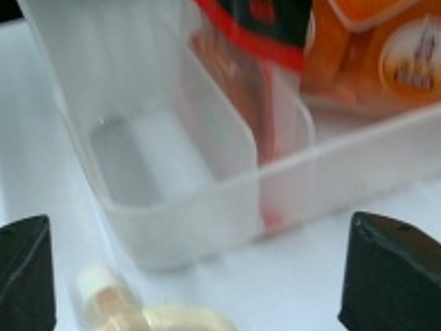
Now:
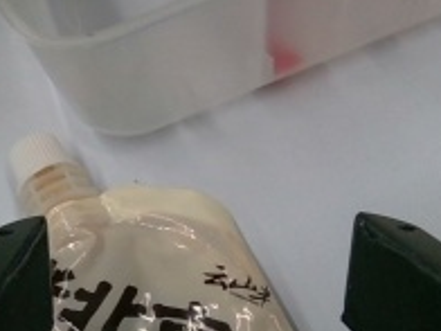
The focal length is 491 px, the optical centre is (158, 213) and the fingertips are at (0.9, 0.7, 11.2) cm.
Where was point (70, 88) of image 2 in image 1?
[127, 237]
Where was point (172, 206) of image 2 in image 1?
[193, 319]
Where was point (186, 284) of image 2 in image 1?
out of view
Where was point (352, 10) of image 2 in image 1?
[315, 191]
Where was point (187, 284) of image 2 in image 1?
out of view
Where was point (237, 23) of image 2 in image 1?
[240, 201]
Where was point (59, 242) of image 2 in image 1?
out of view
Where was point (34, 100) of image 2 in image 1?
[89, 237]
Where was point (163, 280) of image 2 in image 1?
out of view
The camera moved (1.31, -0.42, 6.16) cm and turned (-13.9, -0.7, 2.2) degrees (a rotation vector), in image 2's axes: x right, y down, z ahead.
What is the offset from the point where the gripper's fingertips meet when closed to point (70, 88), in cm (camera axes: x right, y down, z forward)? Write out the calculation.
Same point in image 1: (127, 237)
Lens distortion: small
Corrected for the turn = (127, 237) rotated by (13.9, 0.7, -2.2) degrees = (131, 118)
Parallax in x = 131 - 70 = 61 px
Pixels from centre = 131 - 158 = -27 px
Depth = (focal length × move right - pixels from centre × move ahead) / parallax = (491 × 1.31 - (-27) × 6.16) / 61 = (643.21 - (-166.32)) / 61 = 809.53 / 61 = 13.3 cm
Right of the camera = (x - centre x) × depth / focal length = (70 - 158) × 13.3 / 491 = -2.4 cm
Down from the camera = (y - centre y) × depth / focal length = (88 - 213) × 13.3 / 491 = -3.4 cm
From the fingertips = (right, down, depth) - fingertips = (-2.4, -3.4, 13.3) - (0.9, 0.7, 11.2) = (-3.3, -4.1, 2.1) cm
Between the fingers? no
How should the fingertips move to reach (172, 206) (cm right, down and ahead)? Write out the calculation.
Same point in image 1: (193, 319)
Lens distortion: small
Corrected for the turn = (193, 319) rotated by (13.9, 0.7, -2.2) degrees = (200, 197)
Parallax in x = 200 - 172 = 28 px
Pixels from centre = 200 - 158 = 42 px
Depth = (focal length × move right - pixels from centre × move ahead) / parallax = (491 × 1.31 - 42 × 6.16) / 28 = (643.21 - 258.72) / 28 = 384.49 / 28 = 13.7 cm
Right of the camera = (x - centre x) × depth / focal length = (172 - 158) × 13.7 / 491 = 0.4 cm
Down from the camera = (y - centre y) × depth / focal length = (206 - 213) × 13.7 / 491 = -0.2 cm
From the fingertips = (right, down, depth) - fingertips = (0.4, -0.2, 13.7) - (0.9, 0.7, 11.2) = (-0.5, -0.9, 2.5) cm
Between the fingers? no
